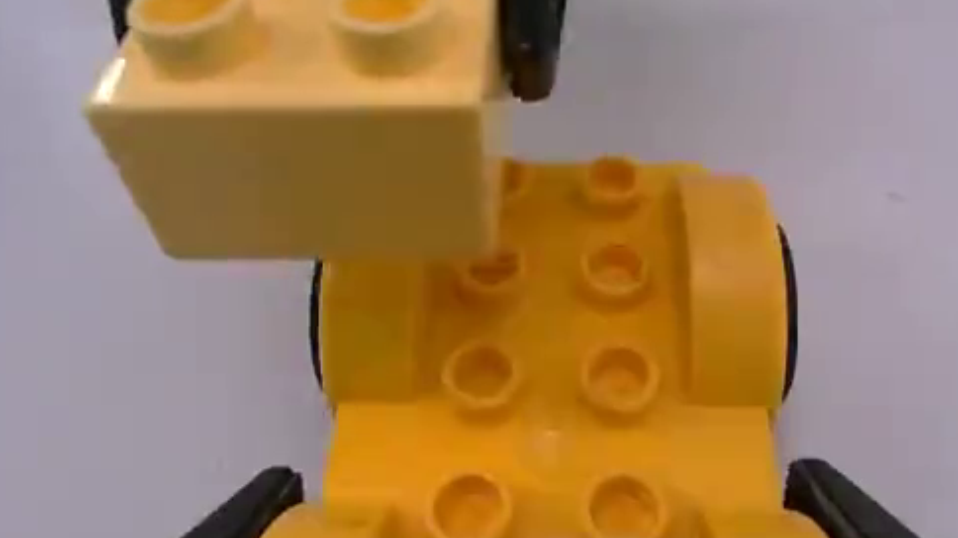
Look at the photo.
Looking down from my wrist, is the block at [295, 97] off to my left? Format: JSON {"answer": true}
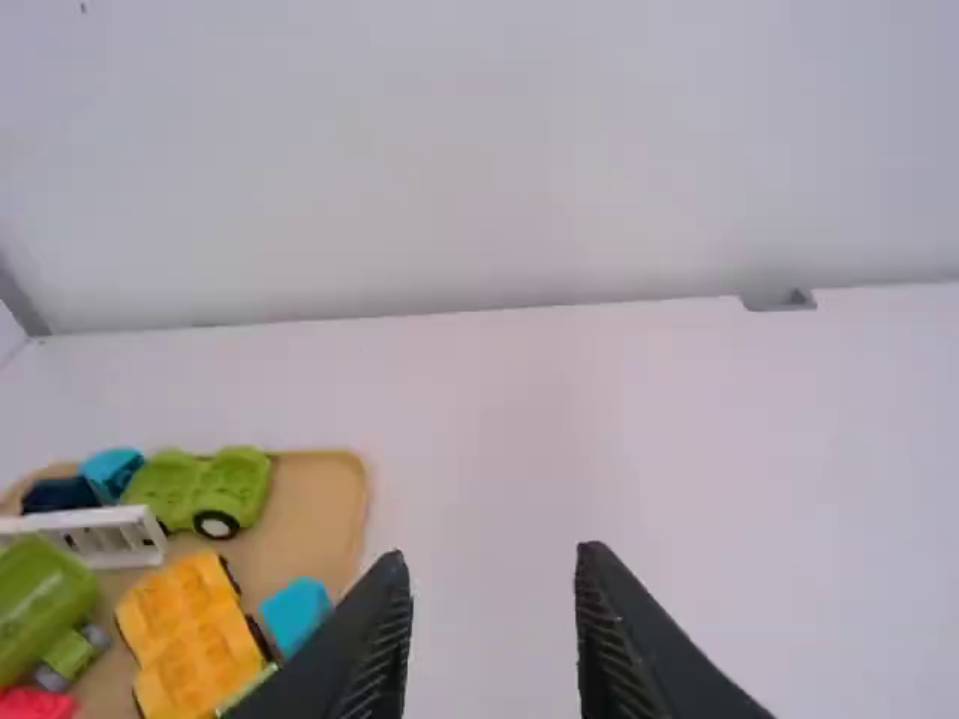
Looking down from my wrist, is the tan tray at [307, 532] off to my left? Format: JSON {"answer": true}
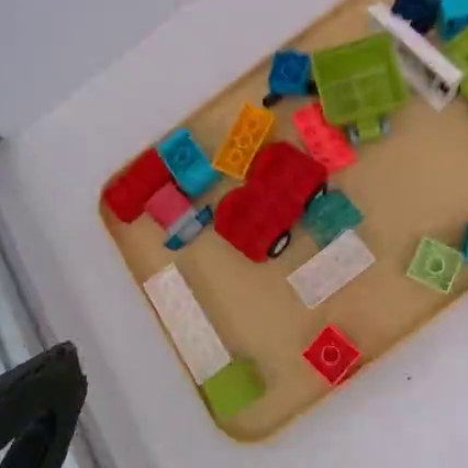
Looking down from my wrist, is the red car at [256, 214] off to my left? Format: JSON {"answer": true}
